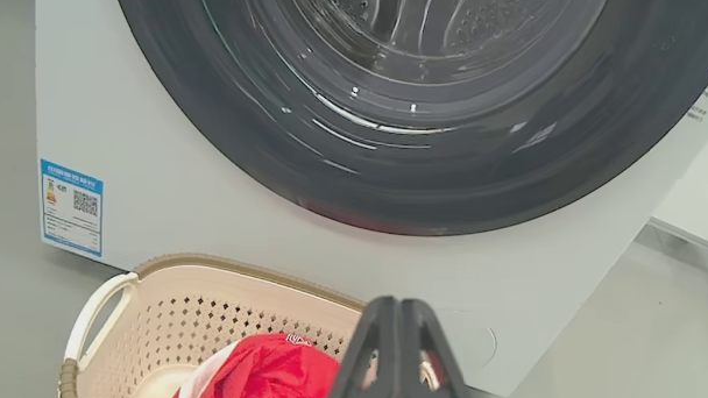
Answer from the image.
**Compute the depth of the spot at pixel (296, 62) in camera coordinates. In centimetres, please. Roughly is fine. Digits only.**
50

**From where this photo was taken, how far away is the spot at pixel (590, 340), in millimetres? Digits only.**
864

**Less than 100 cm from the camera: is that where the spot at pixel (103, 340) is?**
Yes

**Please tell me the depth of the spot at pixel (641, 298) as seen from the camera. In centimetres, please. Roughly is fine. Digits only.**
102

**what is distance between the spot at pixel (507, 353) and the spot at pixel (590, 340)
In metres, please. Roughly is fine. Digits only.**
0.32

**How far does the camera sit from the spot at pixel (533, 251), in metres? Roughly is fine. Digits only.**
0.55

